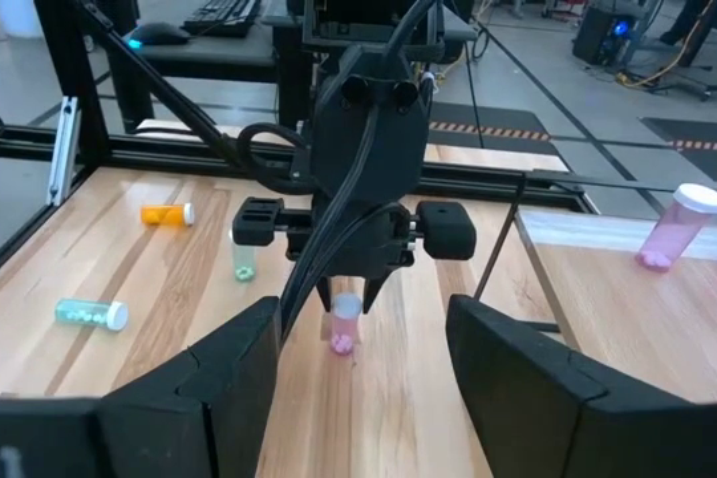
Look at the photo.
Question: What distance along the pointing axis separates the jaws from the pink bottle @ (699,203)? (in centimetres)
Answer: 17.3 centimetres

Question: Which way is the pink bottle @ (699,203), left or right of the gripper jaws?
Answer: right

